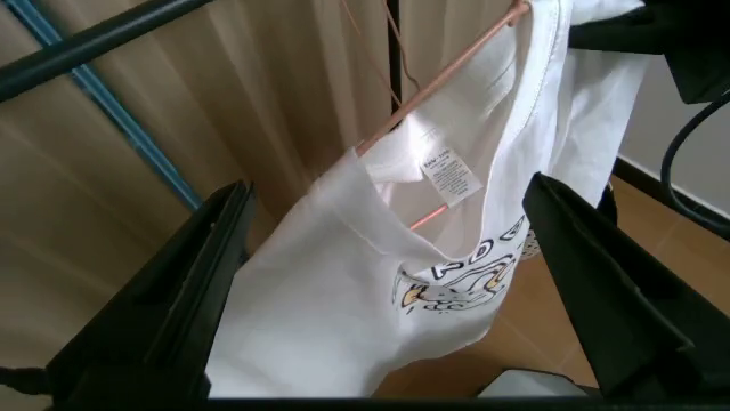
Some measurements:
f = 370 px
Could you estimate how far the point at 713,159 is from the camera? Approximately 112.1 centimetres.
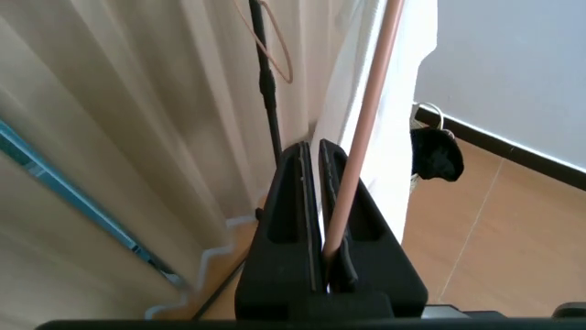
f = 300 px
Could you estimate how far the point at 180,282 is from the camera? Approximately 110.1 centimetres.
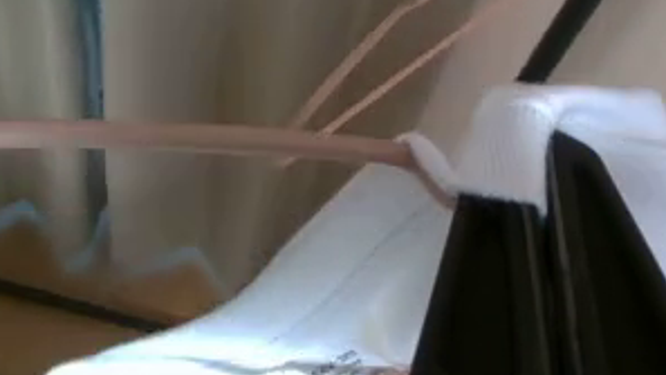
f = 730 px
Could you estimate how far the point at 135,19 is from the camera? Approximately 87.5 centimetres.
